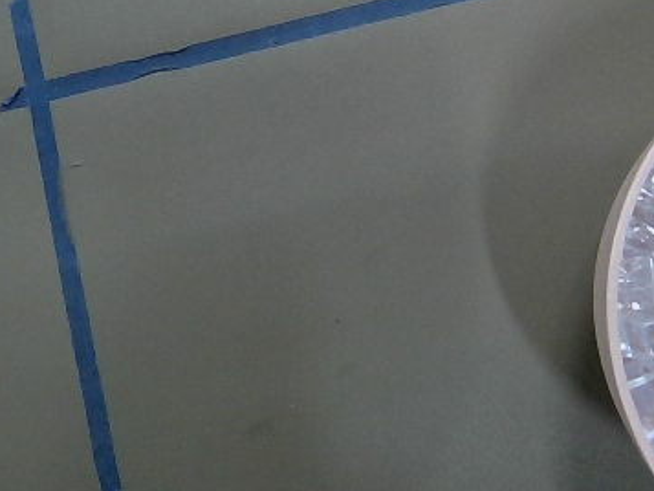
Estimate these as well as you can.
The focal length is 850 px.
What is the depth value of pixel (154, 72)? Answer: Pixel (154, 72) sits about 38.4 cm away.
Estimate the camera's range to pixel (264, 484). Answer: 38.5 cm, roughly.
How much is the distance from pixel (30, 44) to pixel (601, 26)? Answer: Looks like 26.3 cm.
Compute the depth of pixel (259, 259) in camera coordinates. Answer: About 38.5 cm from the camera.
